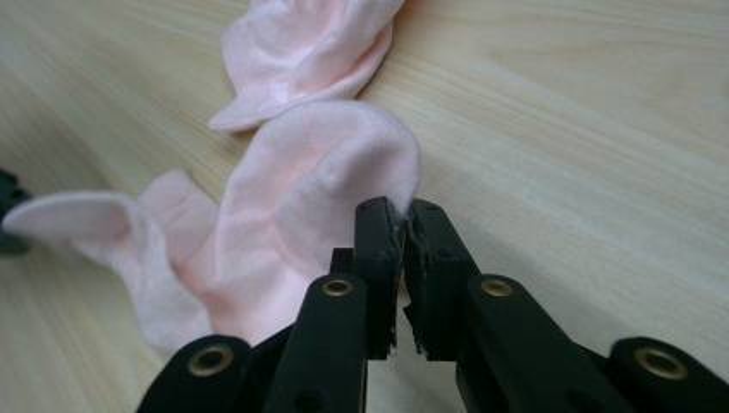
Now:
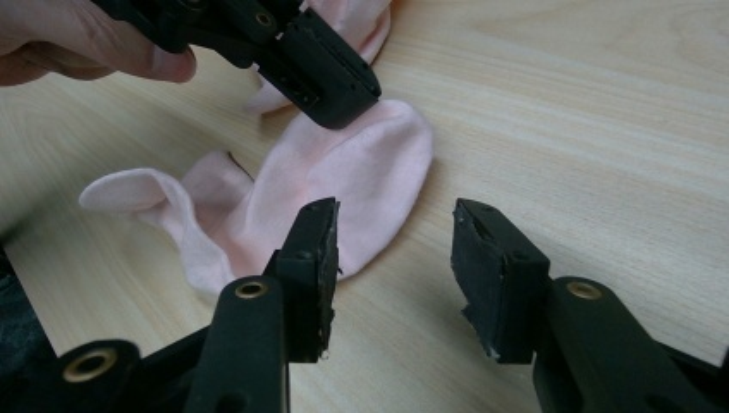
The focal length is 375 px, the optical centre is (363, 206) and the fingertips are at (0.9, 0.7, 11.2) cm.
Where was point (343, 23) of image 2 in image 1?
[336, 35]
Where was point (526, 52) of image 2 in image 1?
[551, 97]
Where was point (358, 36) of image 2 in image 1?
[353, 52]
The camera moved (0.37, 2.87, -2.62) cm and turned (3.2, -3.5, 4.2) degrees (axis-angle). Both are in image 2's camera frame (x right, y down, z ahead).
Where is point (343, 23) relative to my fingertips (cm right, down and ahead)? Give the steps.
In image 1: (336, 35)
Lens distortion: small
Without the rotation = (336, 35) rotated by (-3.2, 3.5, -4.2) degrees = (348, 62)
Parallax in y = 62 - 23 = 39 px
Pixels from centre = 62 - 206 = -144 px
Depth = (focal length * move down - pixels from centre * move ahead) / parallax = (375 * 2.87 - (-144) * (-2.62)) / 39 = (1076.25 - 377.28) / 39 = 698.97 / 39 = 17.9 cm
Right of the camera = (x - centre x) * depth / focal length = (343 - 363) * 17.9 / 375 = -1.0 cm
Down from the camera = (y - centre y) * depth / focal length = (23 - 206) * 17.9 / 375 = -8.7 cm
From the fingertips = (right, down, depth) - fingertips = (-1.0, -8.7, 17.9) - (0.9, 0.7, 11.2) = (-1.9, -9.4, 6.7) cm
Between the fingers? no
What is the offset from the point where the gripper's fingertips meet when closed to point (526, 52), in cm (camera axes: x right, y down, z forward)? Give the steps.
In image 1: (551, 97)
Lens distortion: small
Without the rotation = (551, 97) rotated by (-3.2, 3.5, -4.2) degrees = (569, 102)
Parallax in y = 102 - 52 = 50 px
Pixels from centre = 102 - 206 = -104 px
Depth = (focal length * move down - pixels from centre * move ahead) / parallax = (375 * 2.87 - (-104) * (-2.62)) / 50 = (1076.25 - 272.48) / 50 = 803.77 / 50 = 16.1 cm
Right of the camera = (x - centre x) * depth / focal length = (526 - 363) * 16.1 / 375 = 7.0 cm
Down from the camera = (y - centre y) * depth / focal length = (52 - 206) * 16.1 / 375 = -6.6 cm
From the fingertips = (right, down, depth) - fingertips = (7.0, -6.6, 16.1) - (0.9, 0.7, 11.2) = (6.1, -7.3, 4.9) cm
Between the fingers? no
